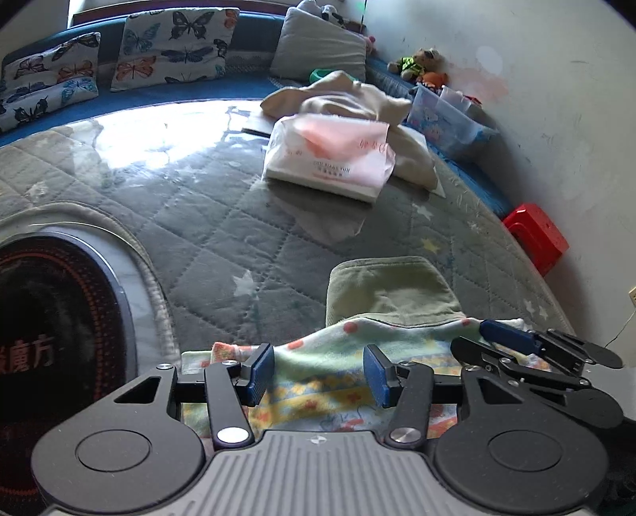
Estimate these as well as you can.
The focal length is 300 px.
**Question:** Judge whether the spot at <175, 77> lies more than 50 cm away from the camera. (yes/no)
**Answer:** Yes

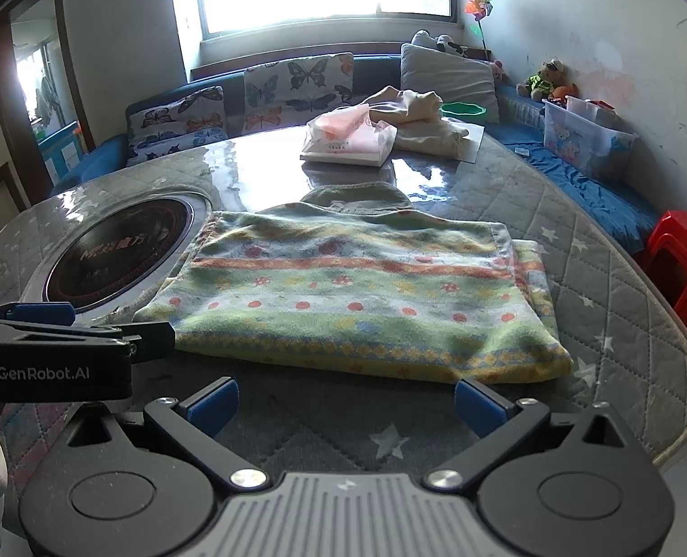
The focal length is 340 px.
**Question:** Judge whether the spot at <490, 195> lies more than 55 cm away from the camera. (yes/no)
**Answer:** No

